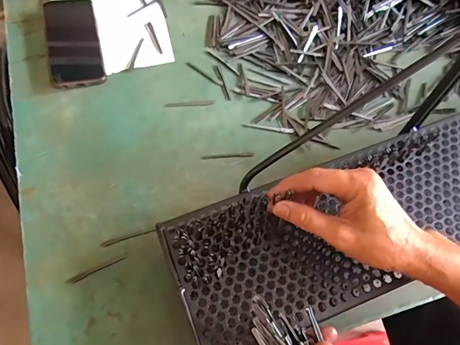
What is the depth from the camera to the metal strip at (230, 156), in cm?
46.9
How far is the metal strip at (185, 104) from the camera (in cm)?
50.7
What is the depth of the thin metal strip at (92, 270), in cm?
41.0
